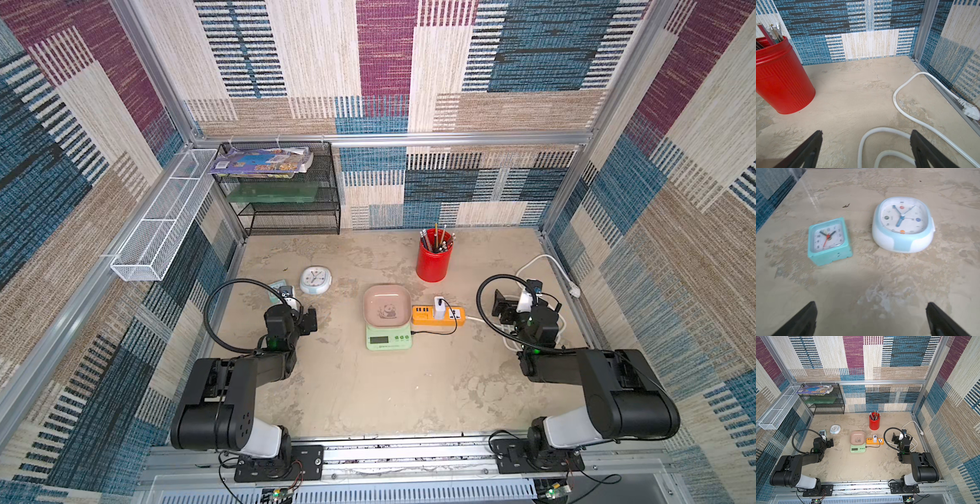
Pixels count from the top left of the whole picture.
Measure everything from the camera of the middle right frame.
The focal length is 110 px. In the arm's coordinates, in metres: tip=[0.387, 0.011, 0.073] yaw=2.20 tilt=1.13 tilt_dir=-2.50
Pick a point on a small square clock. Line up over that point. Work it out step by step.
Small square clock: at (828, 239)
Spot straight below the gripper: (875, 316)
Offset right in the image ≈ -0.067 m
Offset up in the image ≈ 0.091 m
Image right, in the arm's axes = (cos(yaw), sin(yaw)) = (cos(2.20), sin(2.20)) = (-0.589, 0.808)
Image up, in the arm's axes = (-sin(yaw), cos(yaw)) = (-0.808, -0.589)
Move = offset right × image right + offset up × image up = -0.067 × (-0.589, 0.808) + 0.091 × (-0.808, -0.589) = (-0.034, -0.108) m
Target = tip + move = (0.387, 0.011) + (-0.034, -0.108) = (0.353, -0.097) m
Distance to move = √((-0.034)² + (-0.108)²) = 0.113 m
Lined up to begin with (within 0.02 m)? 0.113 ≥ 0.02, so no
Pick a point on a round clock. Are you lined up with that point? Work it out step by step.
Round clock: at (903, 224)
Spot straight below the gripper: (875, 316)
Offset right in the image ≈ 0.046 m
Offset up in the image ≈ 0.110 m
Image right, in the arm's axes = (cos(yaw), sin(yaw)) = (cos(2.20), sin(2.20)) = (-0.589, 0.808)
Image up, in the arm's axes = (-sin(yaw), cos(yaw)) = (-0.808, -0.589)
Move = offset right × image right + offset up × image up = 0.046 × (-0.589, 0.808) + 0.110 × (-0.808, -0.589) = (-0.116, -0.028) m
Target = tip + move = (0.387, 0.011) + (-0.116, -0.028) = (0.271, -0.017) m
Distance to move = √((-0.116)² + (-0.028)²) = 0.119 m
Lined up (within 0.02 m)? 0.119 ≥ 0.02, so no
